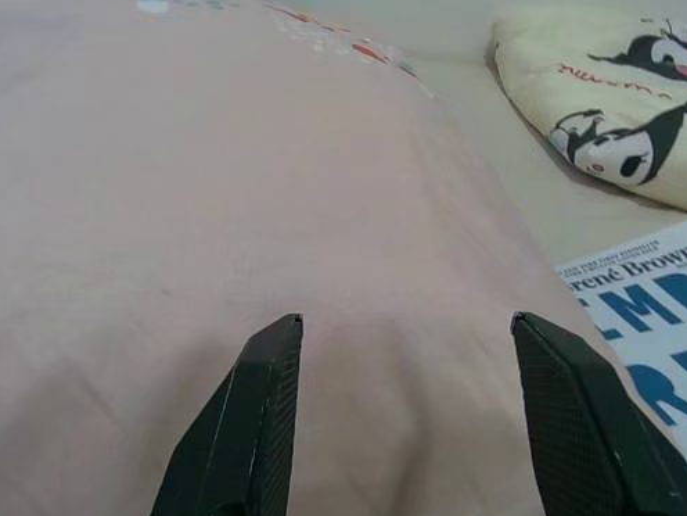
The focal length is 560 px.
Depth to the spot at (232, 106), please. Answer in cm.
Roughly 22.3 cm.

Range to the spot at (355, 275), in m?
Estimated at 0.167 m.

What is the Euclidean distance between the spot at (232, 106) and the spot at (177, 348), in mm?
Roughly 114 mm in a straight line.

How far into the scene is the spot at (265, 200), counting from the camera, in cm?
Approximately 18.1 cm.

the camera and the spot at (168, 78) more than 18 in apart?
No.

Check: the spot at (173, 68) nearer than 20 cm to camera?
No.

